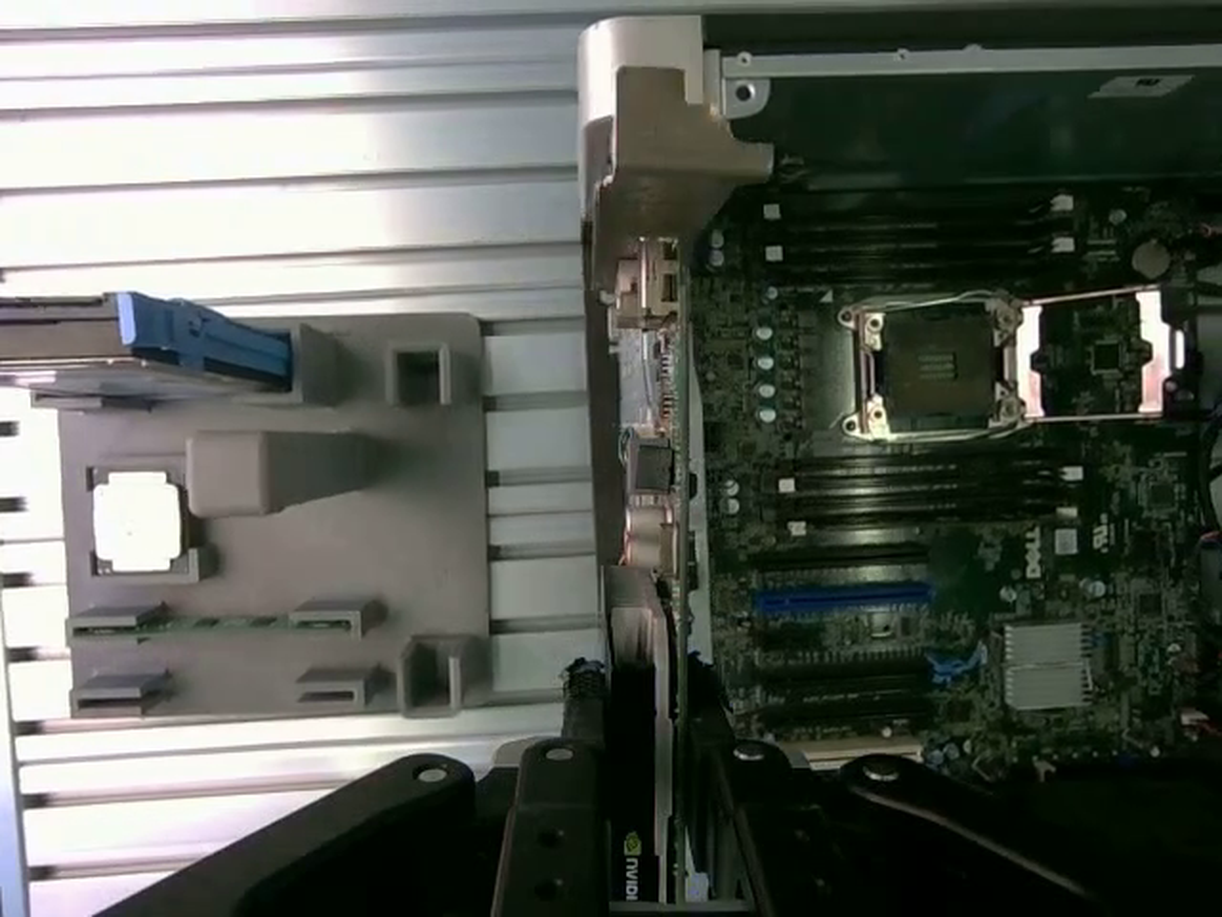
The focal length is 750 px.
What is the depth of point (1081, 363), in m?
0.392
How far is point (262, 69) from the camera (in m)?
0.388
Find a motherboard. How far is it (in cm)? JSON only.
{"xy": [948, 400], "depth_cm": 38.8}
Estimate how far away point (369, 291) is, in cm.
39.6
